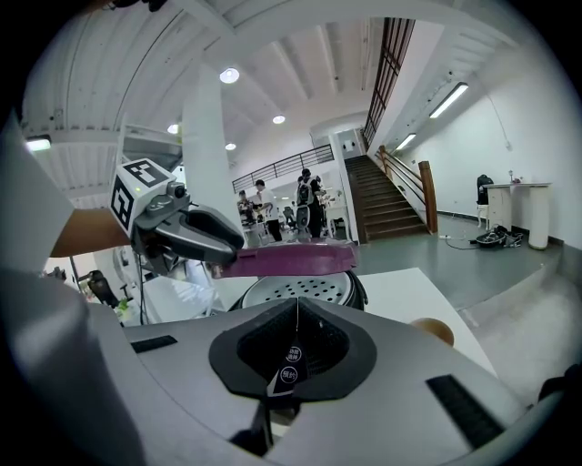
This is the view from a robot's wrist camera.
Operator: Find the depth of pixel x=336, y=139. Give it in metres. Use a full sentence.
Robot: Pixel x=336, y=139 sits 2.17 metres from the camera.
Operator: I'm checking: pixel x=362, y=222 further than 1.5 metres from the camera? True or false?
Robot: True.
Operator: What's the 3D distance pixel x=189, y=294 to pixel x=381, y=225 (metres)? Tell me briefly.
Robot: Straight-line distance, pixel x=189, y=294 to pixel x=381, y=225: 3.22 metres.
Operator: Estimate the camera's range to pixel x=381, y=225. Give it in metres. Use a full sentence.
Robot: Along the camera's viewing axis, pixel x=381, y=225 is 2.58 metres out.
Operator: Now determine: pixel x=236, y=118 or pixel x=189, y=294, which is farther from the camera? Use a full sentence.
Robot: For pixel x=236, y=118 versus pixel x=189, y=294, the deeper object is pixel x=236, y=118.
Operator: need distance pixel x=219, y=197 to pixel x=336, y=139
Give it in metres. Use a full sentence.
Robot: The Euclidean distance from pixel x=219, y=197 to pixel x=336, y=139 measures 2.31 metres.
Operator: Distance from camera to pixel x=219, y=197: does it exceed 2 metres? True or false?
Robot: False.
